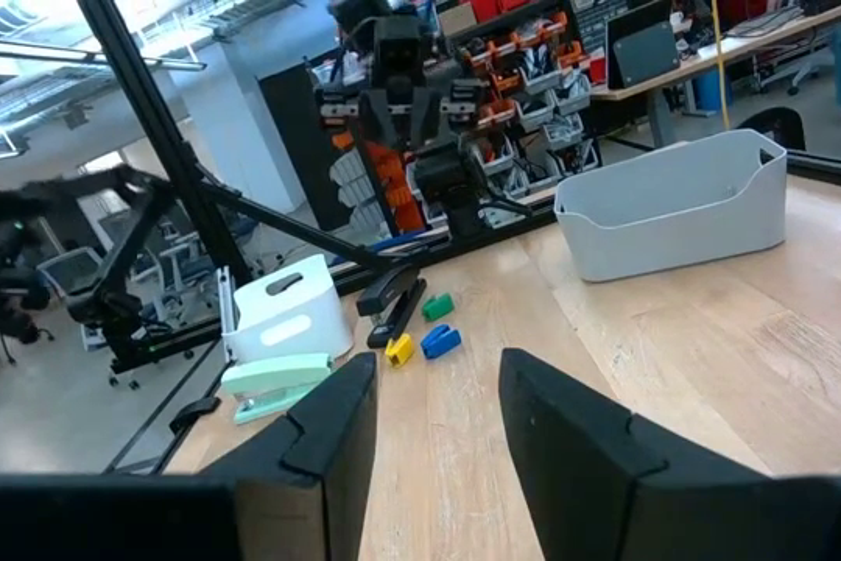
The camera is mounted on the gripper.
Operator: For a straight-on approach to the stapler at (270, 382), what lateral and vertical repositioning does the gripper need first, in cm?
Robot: left: 13.1cm and down: 21.6cm
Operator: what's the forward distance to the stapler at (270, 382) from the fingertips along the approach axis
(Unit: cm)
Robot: about 34.6cm
